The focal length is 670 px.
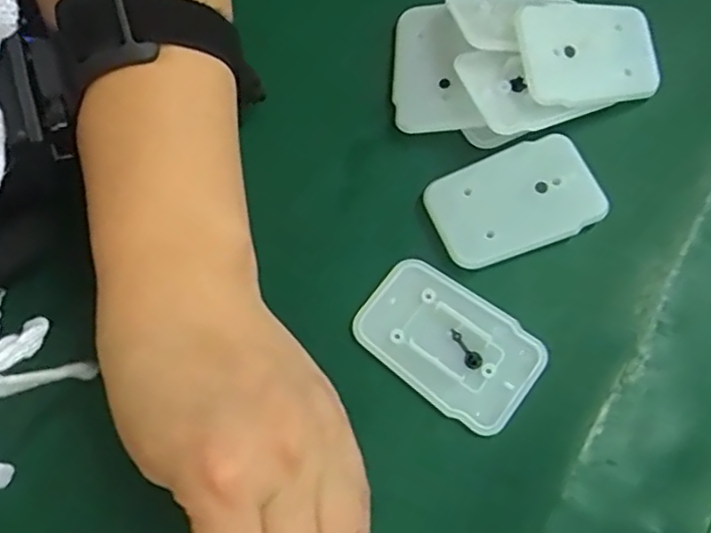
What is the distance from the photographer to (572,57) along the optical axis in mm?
279

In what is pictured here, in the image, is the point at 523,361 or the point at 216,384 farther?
the point at 523,361

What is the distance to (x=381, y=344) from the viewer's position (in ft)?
0.86

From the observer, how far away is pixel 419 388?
257 mm

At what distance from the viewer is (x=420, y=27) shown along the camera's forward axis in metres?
0.30

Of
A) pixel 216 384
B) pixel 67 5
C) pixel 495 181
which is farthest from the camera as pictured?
pixel 495 181

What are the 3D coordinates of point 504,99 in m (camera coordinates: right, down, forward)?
(0.062, -0.070, 0.281)

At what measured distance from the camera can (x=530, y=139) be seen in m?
0.28

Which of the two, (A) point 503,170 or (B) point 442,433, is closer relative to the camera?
(B) point 442,433

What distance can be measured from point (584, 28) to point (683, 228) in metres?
0.09

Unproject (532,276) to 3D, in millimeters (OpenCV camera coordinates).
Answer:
(71, 4, 269)

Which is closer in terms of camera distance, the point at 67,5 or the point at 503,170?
the point at 67,5

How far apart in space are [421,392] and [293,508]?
0.247 ft

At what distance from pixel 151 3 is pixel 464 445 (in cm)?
19.7

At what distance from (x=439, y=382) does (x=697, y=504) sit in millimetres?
98

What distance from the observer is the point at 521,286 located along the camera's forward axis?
268 millimetres

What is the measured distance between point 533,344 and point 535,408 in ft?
0.08

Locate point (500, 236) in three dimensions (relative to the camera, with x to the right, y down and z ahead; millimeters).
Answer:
(58, -12, 271)

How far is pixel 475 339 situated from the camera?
26.2 cm

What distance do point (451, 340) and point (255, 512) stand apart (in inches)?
4.09

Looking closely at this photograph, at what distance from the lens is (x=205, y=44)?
248mm

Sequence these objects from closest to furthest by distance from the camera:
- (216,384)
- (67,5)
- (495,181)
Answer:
(216,384)
(67,5)
(495,181)

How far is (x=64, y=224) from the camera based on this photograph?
0.885 ft
